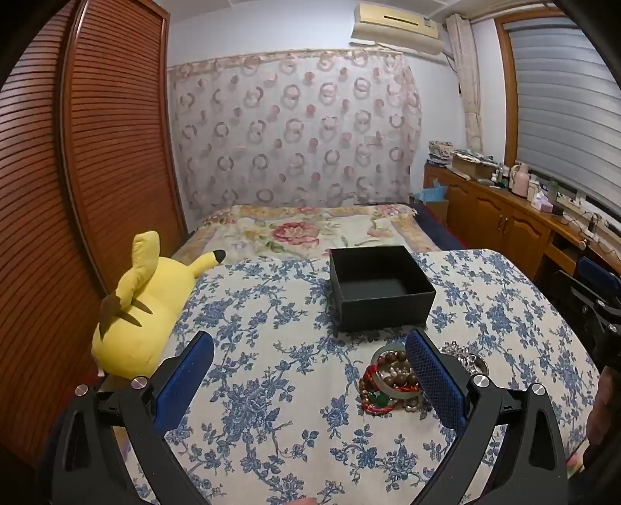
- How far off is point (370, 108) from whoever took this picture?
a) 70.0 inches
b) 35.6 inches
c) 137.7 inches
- a)
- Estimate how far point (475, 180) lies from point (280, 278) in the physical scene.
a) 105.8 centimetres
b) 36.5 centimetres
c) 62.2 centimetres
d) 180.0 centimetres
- d)
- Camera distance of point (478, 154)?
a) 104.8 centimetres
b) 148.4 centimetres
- b)
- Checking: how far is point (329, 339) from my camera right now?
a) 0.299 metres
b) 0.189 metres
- a)
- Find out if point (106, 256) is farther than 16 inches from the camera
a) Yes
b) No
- a)
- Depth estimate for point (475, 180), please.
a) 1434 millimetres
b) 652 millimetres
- a)
